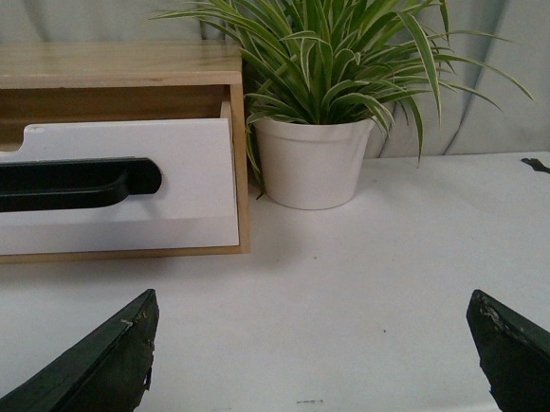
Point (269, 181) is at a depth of 55.5 cm.
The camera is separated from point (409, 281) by 41.1 cm.
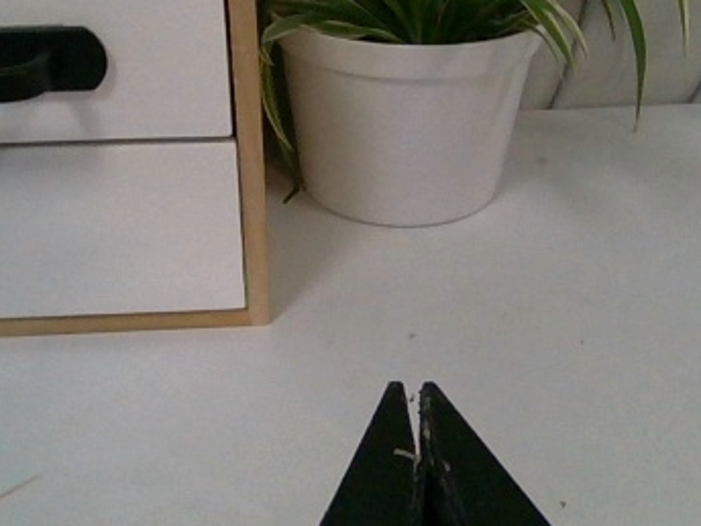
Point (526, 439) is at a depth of 38.7 cm.
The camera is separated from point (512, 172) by 60.7 cm.
